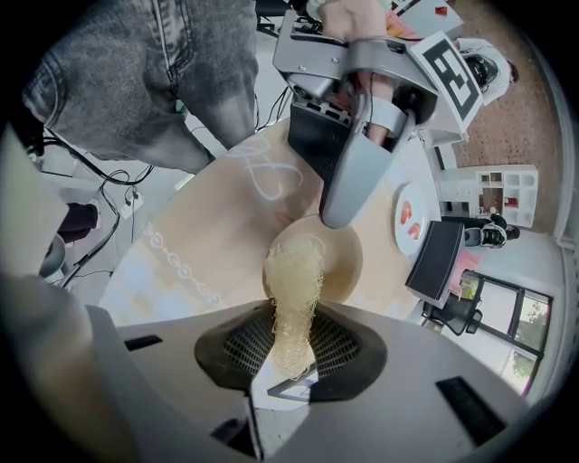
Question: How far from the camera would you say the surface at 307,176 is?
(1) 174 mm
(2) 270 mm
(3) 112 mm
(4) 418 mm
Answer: (1)

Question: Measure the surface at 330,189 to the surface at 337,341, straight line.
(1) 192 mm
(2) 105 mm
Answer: (2)

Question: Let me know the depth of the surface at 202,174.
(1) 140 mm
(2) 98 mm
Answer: (1)

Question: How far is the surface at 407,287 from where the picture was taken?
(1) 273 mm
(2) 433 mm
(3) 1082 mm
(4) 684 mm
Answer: (1)

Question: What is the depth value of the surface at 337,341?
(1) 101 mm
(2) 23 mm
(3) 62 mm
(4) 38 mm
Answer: (3)

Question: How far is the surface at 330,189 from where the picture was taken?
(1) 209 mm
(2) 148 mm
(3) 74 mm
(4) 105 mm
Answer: (4)

